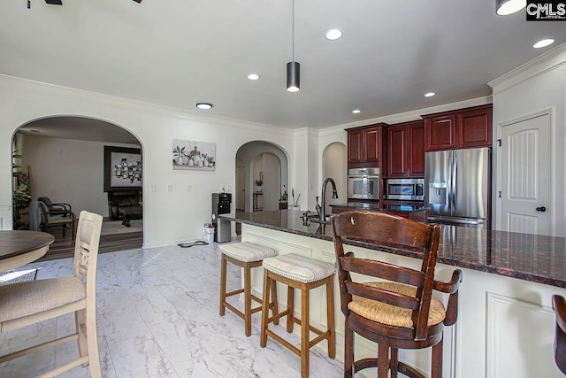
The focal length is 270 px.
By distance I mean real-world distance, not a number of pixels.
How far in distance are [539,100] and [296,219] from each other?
3.03 m

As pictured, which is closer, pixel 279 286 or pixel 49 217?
pixel 279 286

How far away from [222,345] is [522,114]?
4.03 metres

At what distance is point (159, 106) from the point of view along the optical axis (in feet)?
15.5

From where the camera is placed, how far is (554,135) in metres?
2.83

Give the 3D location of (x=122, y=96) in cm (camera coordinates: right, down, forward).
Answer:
(-252, -144, 427)

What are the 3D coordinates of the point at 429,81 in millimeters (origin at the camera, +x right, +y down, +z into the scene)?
(1942, -1432, 3611)

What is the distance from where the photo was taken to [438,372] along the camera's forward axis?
44.3 inches

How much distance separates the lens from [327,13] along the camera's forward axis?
2.19m

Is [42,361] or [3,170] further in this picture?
[3,170]

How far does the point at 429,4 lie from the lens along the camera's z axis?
6.81ft

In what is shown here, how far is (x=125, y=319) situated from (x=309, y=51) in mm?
3012

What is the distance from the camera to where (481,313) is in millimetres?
1180

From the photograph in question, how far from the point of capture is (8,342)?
1.96m

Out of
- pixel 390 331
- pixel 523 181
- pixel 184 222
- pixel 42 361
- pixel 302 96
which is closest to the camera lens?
pixel 390 331

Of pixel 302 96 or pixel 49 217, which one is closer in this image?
pixel 302 96

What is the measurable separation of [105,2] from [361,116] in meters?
4.51

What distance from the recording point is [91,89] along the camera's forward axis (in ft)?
13.0

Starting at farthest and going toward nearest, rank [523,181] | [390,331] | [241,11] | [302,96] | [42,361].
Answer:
[302,96]
[523,181]
[241,11]
[42,361]
[390,331]

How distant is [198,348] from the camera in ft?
6.21

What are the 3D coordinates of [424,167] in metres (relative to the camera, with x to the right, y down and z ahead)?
(2.42, -0.36, 4.66)

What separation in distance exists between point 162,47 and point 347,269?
2784 millimetres

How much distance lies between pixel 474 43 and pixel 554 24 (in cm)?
56
